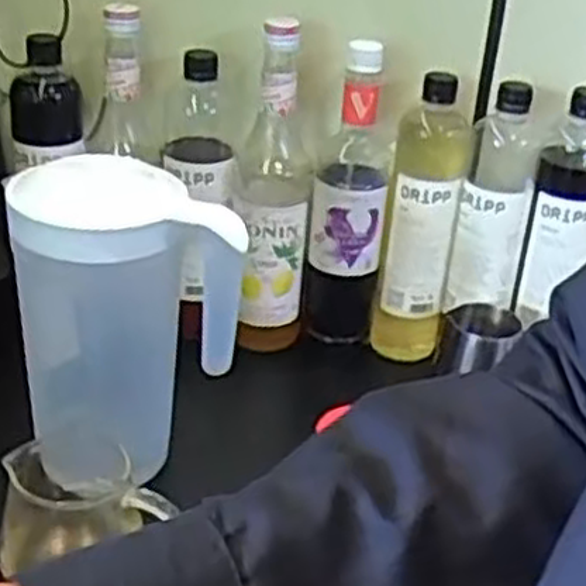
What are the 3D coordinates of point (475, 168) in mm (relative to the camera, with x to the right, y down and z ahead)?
(167, -114, 903)

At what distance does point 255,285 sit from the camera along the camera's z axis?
3.041 feet

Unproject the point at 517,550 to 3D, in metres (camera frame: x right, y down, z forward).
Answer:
(0.084, 0.096, 0.369)

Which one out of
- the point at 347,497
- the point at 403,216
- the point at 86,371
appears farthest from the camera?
the point at 403,216

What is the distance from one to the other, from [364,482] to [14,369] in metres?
0.677

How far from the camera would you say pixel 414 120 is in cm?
89.2

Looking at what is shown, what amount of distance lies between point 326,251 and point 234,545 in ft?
1.992

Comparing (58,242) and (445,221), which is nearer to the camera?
(58,242)

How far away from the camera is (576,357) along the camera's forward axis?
386 mm

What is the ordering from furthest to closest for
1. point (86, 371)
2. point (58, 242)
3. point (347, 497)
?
1. point (86, 371)
2. point (58, 242)
3. point (347, 497)

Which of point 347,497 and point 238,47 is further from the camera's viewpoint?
point 238,47

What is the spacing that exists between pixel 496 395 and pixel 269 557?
0.396 feet

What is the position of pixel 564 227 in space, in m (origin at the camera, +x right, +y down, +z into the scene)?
(0.249, -0.060, 0.906)

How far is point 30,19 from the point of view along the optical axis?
2.947 ft

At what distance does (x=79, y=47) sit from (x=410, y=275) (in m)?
0.362

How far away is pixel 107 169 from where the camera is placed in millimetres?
702

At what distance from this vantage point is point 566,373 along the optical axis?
39.2cm

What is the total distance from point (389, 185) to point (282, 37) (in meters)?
0.166

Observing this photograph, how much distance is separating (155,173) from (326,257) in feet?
0.832

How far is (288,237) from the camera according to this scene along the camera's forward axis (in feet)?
3.008

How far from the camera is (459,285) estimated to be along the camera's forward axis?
0.946 metres

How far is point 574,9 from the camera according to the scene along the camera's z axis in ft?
2.944

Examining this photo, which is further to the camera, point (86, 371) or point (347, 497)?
point (86, 371)
